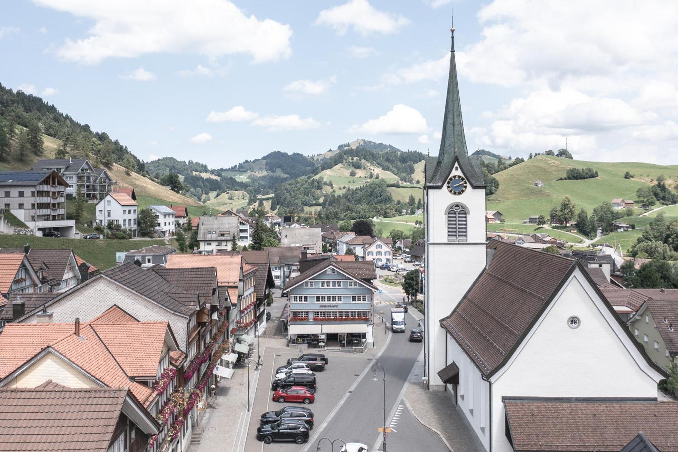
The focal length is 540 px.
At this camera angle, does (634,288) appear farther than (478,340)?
Yes

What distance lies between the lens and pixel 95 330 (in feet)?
76.3

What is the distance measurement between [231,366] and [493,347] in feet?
79.1

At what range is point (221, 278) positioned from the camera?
47.3 metres

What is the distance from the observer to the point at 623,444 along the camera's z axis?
80.6 feet

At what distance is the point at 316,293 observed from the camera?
56031 millimetres

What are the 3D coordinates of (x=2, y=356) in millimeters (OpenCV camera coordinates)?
(-13510, 5229, 21656)

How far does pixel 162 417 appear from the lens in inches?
929

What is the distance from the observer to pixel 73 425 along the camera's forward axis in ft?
45.7

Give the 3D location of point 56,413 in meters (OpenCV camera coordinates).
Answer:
(-7.37, 4.87, 14.07)

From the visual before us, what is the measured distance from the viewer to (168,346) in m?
26.1

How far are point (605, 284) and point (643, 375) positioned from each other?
4787 centimetres

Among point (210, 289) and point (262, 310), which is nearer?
point (210, 289)

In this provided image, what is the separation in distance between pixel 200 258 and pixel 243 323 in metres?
8.02

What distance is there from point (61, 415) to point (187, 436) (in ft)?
57.1

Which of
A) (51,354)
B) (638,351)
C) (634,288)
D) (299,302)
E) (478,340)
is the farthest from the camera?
(634,288)

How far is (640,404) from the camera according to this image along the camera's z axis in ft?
86.9

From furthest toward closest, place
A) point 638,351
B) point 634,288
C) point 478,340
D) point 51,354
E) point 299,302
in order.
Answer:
point 634,288
point 299,302
point 478,340
point 638,351
point 51,354

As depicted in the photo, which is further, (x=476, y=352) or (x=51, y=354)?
(x=476, y=352)

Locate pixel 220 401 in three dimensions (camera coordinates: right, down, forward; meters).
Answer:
(-8.51, 12.60, 38.69)

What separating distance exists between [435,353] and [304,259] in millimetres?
33223

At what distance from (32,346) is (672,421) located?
28935mm

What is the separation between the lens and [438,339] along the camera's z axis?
42000 mm
